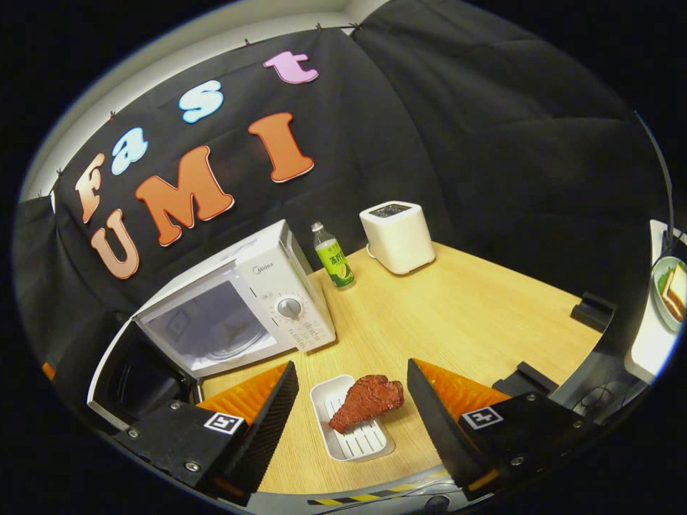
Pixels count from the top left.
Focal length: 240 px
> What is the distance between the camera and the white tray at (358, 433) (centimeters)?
21.2 cm
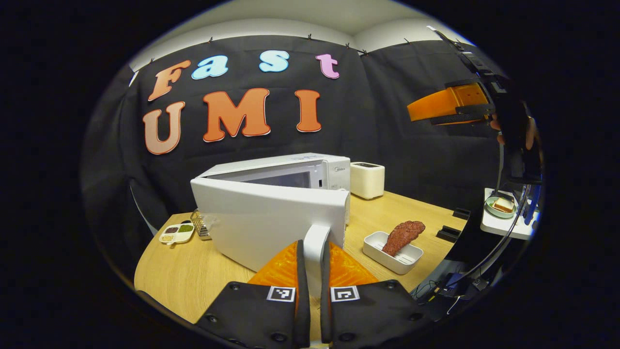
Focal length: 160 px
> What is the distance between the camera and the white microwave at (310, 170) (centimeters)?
41.1 cm
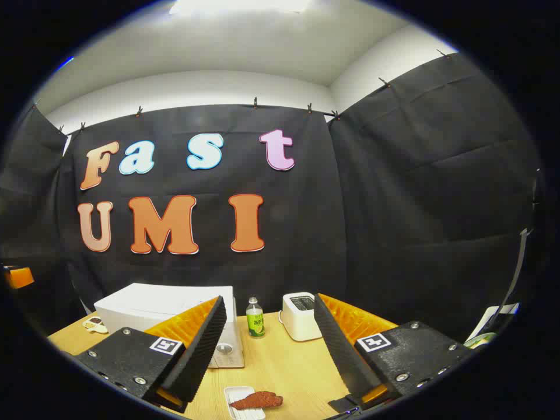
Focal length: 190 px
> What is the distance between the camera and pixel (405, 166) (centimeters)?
72.4 cm
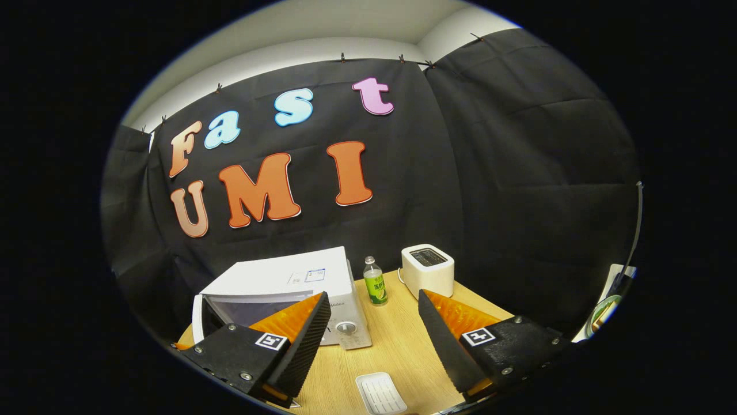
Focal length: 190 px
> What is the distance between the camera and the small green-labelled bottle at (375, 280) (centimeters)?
55.3 cm
